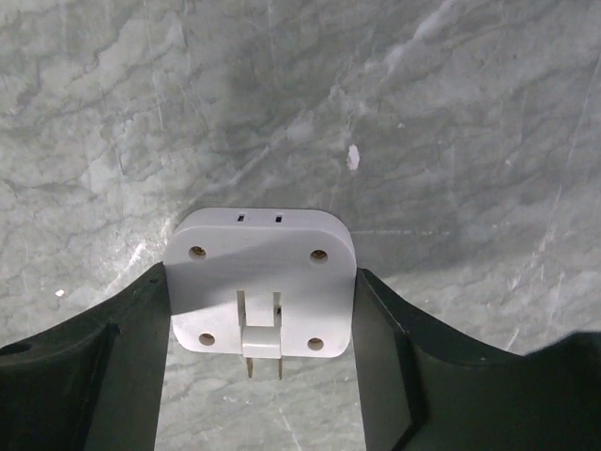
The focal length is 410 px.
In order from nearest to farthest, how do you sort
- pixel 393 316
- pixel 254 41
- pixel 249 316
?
pixel 393 316 < pixel 254 41 < pixel 249 316

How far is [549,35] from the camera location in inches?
4.63

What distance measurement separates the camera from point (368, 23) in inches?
4.60

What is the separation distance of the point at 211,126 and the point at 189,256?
0.043 meters

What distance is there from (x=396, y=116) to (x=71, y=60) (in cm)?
10.2

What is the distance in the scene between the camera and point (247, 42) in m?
0.119

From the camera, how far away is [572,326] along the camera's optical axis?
0.165 meters

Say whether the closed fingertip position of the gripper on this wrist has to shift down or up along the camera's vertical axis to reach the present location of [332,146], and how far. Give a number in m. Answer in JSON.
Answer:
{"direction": "up", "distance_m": 0.044}

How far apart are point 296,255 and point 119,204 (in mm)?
67

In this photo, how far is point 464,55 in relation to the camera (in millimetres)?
120

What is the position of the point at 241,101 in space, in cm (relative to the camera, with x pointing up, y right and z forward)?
(3.9, -1.9, 12.7)

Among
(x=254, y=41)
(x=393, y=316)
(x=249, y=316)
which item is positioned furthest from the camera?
(x=249, y=316)

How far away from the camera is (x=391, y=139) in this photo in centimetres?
13.2

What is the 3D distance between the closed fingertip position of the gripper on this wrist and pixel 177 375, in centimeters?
7.5

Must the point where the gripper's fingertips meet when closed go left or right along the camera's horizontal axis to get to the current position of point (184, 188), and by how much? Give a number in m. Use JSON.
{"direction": "left", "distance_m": 0.029}

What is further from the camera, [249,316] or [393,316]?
[249,316]

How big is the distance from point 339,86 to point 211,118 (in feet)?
0.136

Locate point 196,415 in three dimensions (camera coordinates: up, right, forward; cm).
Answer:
(-9.2, -5.0, 19.5)

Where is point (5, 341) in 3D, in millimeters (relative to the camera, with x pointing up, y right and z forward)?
(-52, -132, 176)

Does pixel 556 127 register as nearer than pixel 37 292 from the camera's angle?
Yes

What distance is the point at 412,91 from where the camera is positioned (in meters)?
0.125

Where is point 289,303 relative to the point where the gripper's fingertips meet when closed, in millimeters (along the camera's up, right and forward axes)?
(-9, 8, -9)

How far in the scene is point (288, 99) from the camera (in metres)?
0.127

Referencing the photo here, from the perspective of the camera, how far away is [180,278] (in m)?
0.137

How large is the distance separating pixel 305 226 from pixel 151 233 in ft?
0.199

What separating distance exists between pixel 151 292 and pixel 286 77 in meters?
0.075

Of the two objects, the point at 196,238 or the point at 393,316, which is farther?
the point at 196,238
